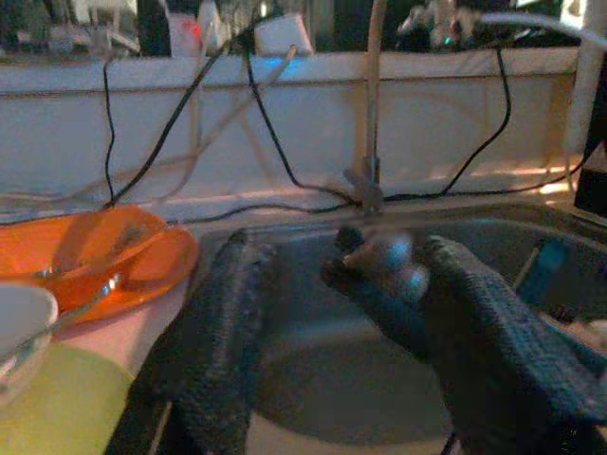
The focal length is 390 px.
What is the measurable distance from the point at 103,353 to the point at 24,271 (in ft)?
0.539

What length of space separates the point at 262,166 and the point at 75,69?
0.892 feet

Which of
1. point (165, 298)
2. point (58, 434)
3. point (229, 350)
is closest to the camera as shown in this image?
point (229, 350)

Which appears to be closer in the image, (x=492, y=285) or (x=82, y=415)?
(x=492, y=285)

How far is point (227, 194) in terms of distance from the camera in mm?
597

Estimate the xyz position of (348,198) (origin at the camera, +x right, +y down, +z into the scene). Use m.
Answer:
(0.065, -0.046, 0.610)

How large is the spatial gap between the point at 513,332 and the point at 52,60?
568 mm

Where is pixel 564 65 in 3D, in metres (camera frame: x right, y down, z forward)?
(0.419, -0.265, 0.619)

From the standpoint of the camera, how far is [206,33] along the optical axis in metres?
0.514

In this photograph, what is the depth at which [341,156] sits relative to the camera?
600mm

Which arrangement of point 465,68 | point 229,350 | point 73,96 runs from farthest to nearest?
point 465,68, point 73,96, point 229,350

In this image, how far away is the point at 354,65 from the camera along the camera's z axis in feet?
1.784

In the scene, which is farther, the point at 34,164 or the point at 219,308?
the point at 34,164

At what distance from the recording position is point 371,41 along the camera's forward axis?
0.506 metres

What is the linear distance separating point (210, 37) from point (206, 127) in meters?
0.120

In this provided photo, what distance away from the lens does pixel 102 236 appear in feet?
1.437

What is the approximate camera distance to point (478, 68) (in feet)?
1.923

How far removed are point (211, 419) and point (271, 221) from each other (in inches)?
20.61

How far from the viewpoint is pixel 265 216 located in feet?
1.951

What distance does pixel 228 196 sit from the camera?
594 millimetres

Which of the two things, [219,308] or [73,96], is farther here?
[73,96]

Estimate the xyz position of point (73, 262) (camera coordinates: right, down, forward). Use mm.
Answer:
(-260, 38, 419)

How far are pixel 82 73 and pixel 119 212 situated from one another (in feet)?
0.626
